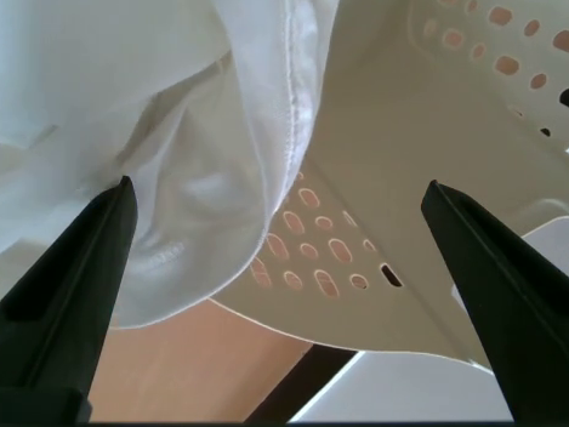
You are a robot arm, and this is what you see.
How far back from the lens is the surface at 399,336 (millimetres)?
about 295 mm

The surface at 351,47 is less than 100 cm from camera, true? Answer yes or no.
yes

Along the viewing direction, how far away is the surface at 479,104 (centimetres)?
about 40 cm

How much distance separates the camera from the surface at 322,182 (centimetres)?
about 39 cm

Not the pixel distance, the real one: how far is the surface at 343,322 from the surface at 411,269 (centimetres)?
about 9 cm

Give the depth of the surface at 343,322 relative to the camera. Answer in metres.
about 0.28 m

